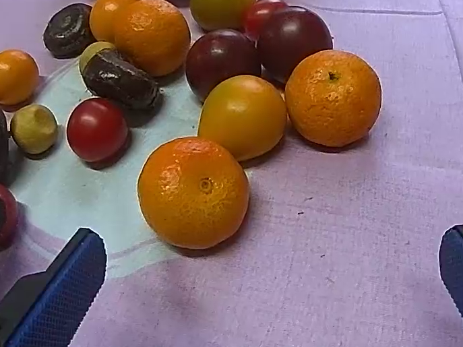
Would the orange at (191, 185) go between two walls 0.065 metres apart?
yep

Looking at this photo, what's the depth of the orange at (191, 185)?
0.146 metres

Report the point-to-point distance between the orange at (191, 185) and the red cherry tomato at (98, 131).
0.064 metres

